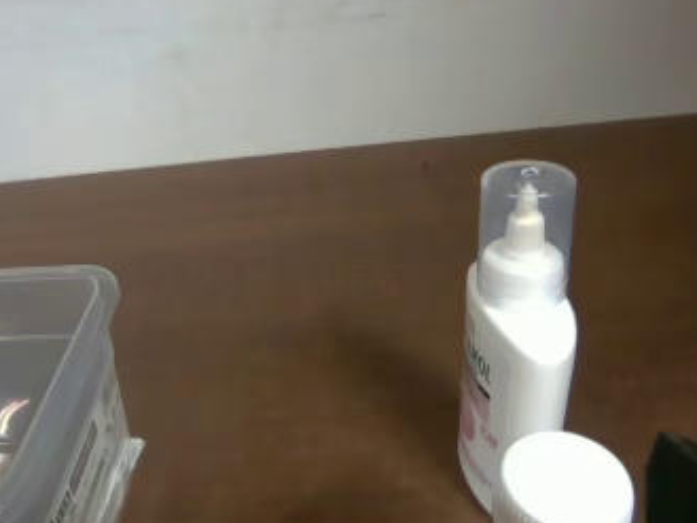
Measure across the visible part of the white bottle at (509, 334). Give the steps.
Physical size ≈ 3.5 cm
Edges: (466, 333), (574, 338)
Size in pixels = √((574 − 466)² + (338 − 333)²) = 108 px
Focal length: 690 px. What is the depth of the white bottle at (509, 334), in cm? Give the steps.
Distance = focal length × physical size / size in pixels = 690 × 3.5 / 108 = 22.4 cm
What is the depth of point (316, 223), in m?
0.497
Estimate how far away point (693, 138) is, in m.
0.552
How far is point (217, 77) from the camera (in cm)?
59.9
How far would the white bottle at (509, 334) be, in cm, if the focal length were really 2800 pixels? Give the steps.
Distance = focal length × physical size / size in pixels = 2800 × 3.5 / 108 = 90.7 cm
